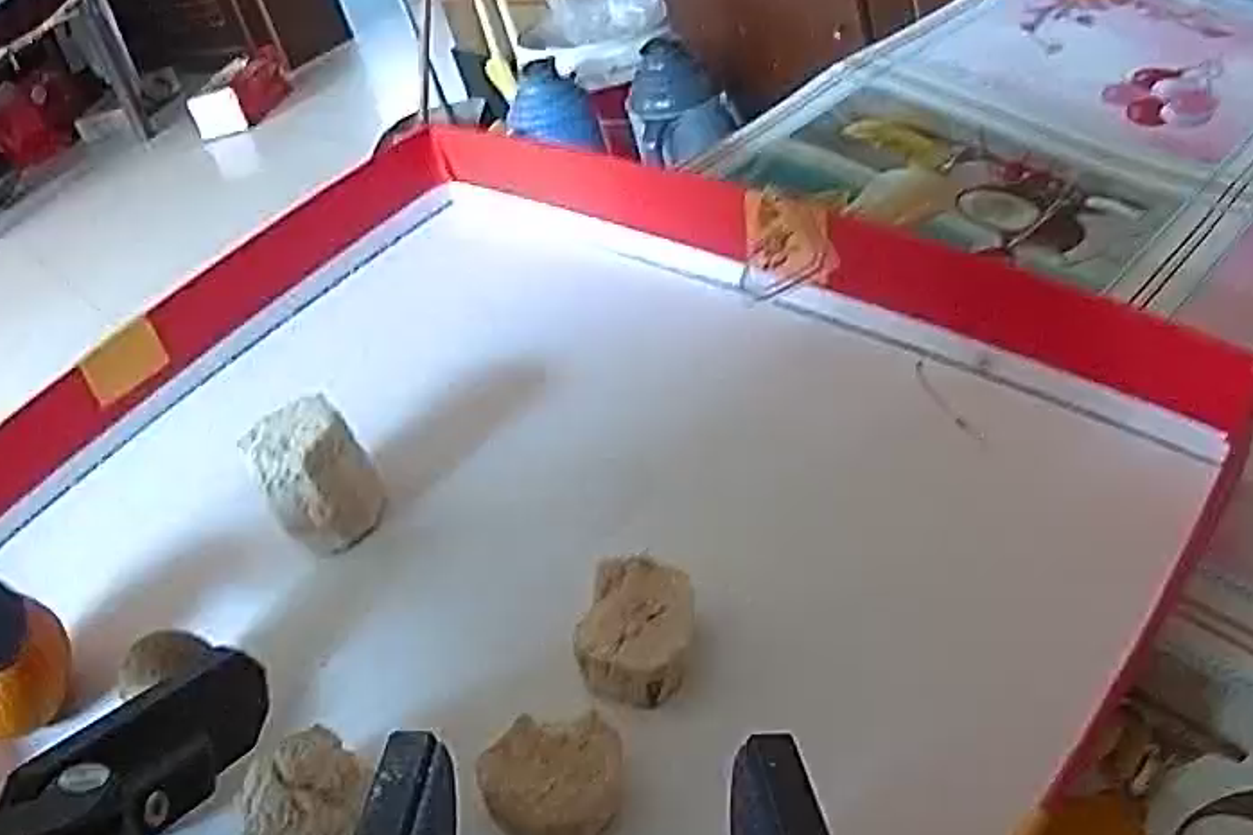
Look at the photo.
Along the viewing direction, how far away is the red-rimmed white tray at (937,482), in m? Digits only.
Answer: 0.217
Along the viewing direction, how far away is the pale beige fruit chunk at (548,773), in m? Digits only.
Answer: 0.171
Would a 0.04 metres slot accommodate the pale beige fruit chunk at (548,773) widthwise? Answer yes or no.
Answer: Yes.
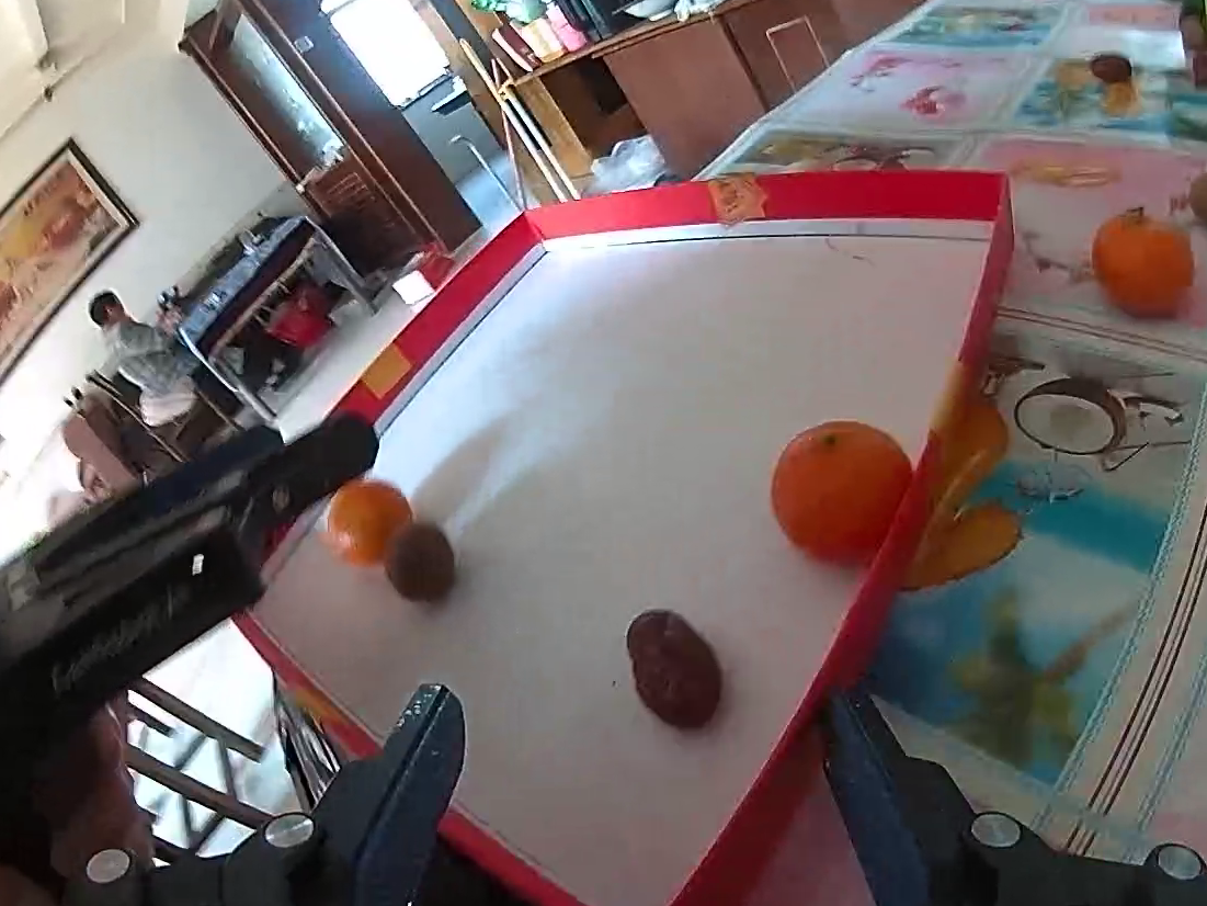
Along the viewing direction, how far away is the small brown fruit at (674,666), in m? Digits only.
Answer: 0.151
